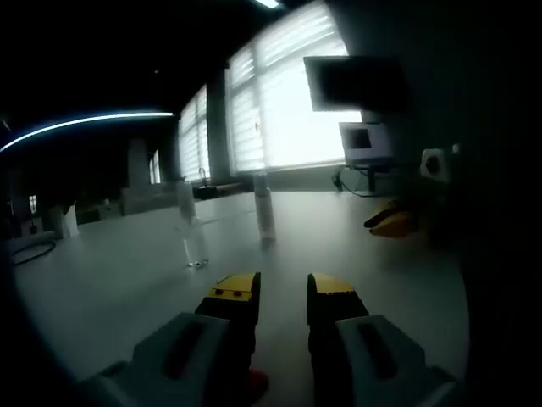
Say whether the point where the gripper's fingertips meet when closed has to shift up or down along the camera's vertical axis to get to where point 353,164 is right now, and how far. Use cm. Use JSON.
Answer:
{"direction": "up", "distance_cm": 24.0}

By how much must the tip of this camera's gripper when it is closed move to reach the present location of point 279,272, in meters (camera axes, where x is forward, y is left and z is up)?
(0.102, -0.008, -0.046)

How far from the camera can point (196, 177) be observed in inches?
123.73

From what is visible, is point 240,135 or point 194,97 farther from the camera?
point 194,97

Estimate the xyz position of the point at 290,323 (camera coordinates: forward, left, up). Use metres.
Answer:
(0.128, -0.013, -0.106)

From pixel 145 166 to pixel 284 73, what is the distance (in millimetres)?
4224

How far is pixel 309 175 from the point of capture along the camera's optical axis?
61.40 inches

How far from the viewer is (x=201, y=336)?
4.7cm

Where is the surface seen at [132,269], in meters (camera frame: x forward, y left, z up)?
(0.234, 0.260, -0.127)

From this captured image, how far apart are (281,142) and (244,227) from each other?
4.548 ft

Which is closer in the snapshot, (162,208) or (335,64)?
(335,64)

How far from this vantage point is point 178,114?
11.182 ft

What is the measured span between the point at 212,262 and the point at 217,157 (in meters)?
2.49

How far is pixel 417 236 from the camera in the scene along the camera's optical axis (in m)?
0.24

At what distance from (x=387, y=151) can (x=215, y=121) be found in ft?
7.82

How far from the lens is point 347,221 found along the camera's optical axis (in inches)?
16.57

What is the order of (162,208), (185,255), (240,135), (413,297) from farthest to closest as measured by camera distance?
(240,135) → (162,208) → (185,255) → (413,297)

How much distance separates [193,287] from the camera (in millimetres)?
197

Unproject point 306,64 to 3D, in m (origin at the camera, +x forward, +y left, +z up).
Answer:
(0.803, -0.172, 0.753)

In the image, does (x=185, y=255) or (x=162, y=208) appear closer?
(x=185, y=255)

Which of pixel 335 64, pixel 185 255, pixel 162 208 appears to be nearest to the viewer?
pixel 185 255

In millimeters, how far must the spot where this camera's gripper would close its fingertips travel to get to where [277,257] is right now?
158

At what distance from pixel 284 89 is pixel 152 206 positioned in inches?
61.25

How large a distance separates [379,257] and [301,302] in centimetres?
13.3

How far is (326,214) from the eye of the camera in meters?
0.53

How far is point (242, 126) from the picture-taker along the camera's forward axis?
6.802 feet

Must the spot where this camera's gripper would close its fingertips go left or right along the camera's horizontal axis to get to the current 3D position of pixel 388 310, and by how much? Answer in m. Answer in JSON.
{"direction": "right", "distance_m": 0.101}
